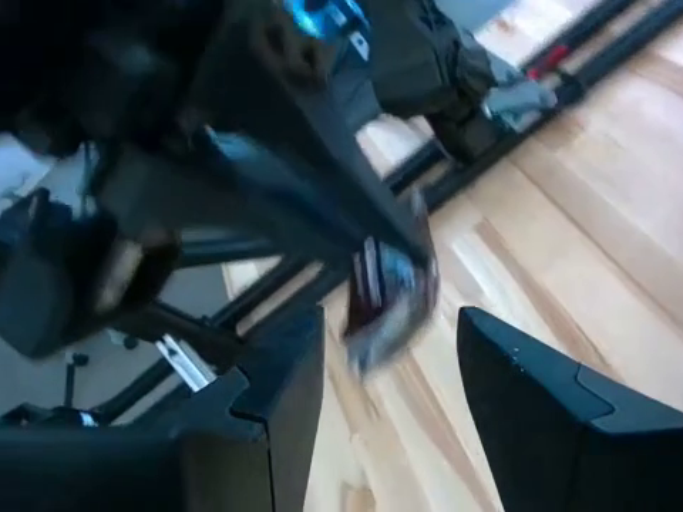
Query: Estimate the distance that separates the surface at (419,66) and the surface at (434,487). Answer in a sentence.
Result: A straight line from the surface at (419,66) to the surface at (434,487) would be 0.338 metres long.
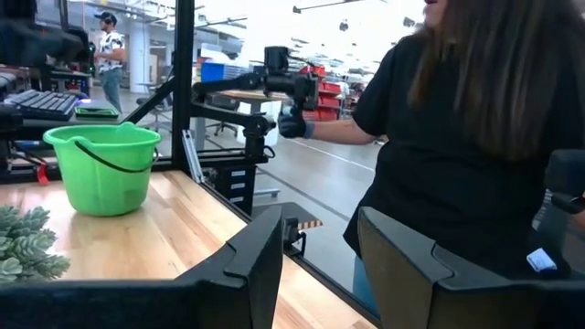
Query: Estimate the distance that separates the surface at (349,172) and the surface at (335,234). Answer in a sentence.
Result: A straight line from the surface at (349,172) to the surface at (335,234) would be 1.767 metres long.
